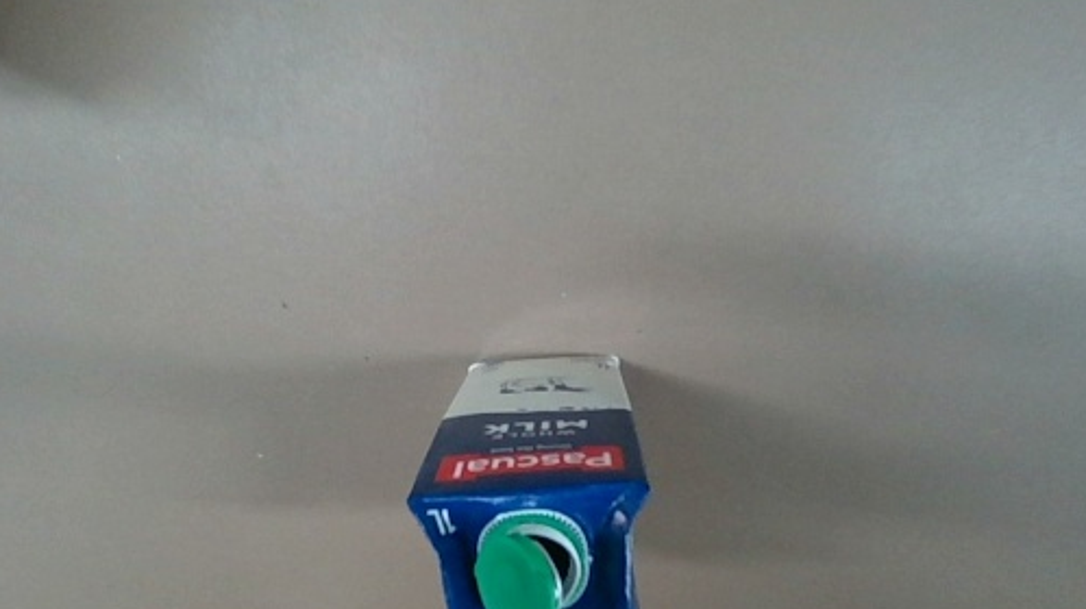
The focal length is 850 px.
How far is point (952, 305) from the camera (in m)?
0.412
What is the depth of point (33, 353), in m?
0.441
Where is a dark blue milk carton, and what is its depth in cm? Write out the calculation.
Pixel: (529, 492)
Endpoints: (433, 545), (629, 536)
Span in the image = √((629 - 433)² + (545 - 536)²) = 196 px
True span ≈ 5.7 cm
Depth = focal length · true span / span in the image = 850 · 5.7 / 196 = 24.7 cm
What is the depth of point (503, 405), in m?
0.327
